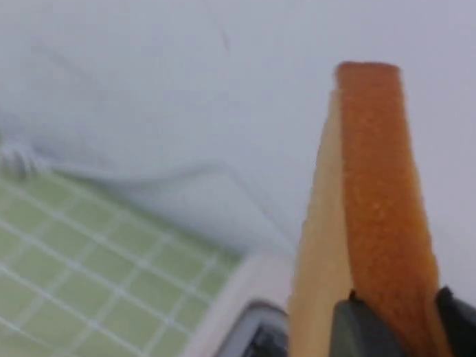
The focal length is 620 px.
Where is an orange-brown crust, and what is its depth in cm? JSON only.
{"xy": [392, 261], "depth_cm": 11.5}
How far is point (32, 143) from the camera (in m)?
0.651
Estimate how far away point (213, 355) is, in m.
0.307
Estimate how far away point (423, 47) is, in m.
0.406
